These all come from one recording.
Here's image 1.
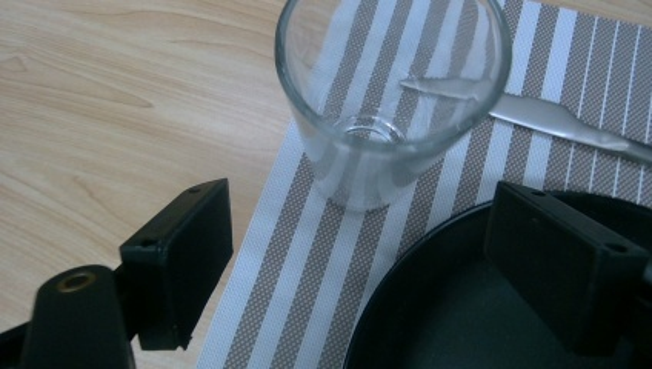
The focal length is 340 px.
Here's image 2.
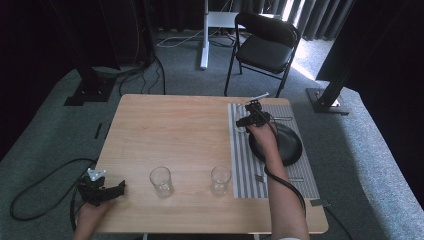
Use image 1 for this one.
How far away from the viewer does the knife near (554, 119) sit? 193 mm.
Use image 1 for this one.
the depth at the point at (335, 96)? 175 mm.
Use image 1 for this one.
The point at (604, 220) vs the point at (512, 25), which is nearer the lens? The point at (604, 220).
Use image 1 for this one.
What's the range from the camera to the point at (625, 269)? 61 mm.
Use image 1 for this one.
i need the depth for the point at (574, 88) 202 mm.
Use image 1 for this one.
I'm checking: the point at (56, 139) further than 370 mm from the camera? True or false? False.
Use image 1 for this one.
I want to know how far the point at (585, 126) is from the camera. 190 mm.
